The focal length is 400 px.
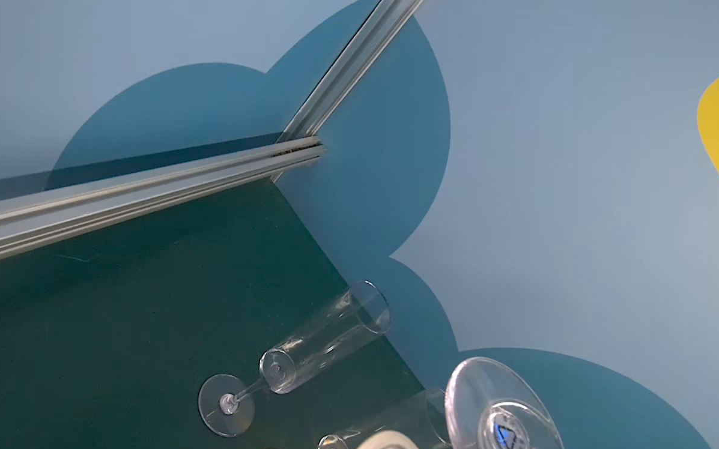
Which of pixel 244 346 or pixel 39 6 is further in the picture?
pixel 244 346

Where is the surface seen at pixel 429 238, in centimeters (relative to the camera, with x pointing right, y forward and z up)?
(12.0, 72.5, -2.9)

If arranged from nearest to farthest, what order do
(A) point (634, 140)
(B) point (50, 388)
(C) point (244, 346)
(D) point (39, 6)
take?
(D) point (39, 6), (B) point (50, 388), (C) point (244, 346), (A) point (634, 140)

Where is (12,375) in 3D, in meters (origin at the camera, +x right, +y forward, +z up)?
(-0.297, 0.309, -0.117)

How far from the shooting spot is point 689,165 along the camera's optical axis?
1.877 ft

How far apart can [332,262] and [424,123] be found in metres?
0.26

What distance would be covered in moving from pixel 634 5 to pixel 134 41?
554mm

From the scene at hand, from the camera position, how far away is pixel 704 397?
61.7 cm

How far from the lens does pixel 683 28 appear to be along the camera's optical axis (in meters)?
0.55

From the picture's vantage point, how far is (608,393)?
668 millimetres

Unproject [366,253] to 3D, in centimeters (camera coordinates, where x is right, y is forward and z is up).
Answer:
(1.2, 77.8, -5.7)

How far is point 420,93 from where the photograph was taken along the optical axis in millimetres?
678

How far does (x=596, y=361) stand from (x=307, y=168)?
0.59 m

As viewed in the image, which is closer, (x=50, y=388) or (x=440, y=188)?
(x=50, y=388)

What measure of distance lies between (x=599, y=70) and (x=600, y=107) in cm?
4.1

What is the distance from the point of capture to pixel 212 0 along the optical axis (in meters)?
0.38

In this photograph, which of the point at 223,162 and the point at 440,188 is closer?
the point at 223,162

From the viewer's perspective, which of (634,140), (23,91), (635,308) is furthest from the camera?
(635,308)

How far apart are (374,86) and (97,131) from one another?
1.414 ft

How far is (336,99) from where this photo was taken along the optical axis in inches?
28.10

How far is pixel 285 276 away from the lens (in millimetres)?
628

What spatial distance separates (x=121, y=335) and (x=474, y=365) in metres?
0.37

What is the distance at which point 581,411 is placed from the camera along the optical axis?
2.270 ft
